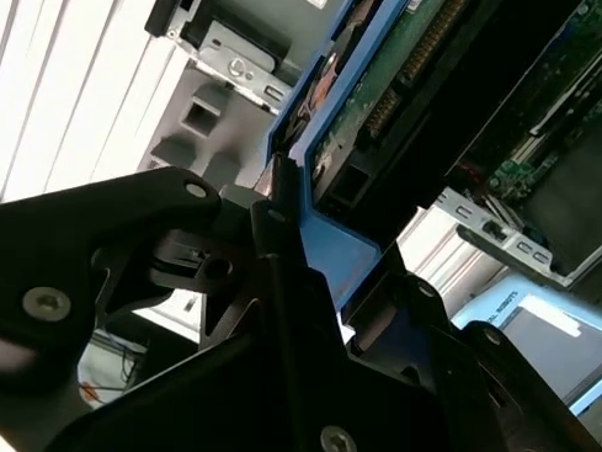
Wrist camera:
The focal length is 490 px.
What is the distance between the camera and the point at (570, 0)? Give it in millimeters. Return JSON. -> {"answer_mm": 109}
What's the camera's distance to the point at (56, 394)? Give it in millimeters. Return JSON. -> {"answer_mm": 68}
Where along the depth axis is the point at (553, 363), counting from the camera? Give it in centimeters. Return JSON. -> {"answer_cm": 57.8}
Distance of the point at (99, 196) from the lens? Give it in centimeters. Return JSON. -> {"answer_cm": 9.3}
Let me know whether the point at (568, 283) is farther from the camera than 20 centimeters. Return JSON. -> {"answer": true}
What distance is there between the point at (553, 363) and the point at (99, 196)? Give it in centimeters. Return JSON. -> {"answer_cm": 61.6}
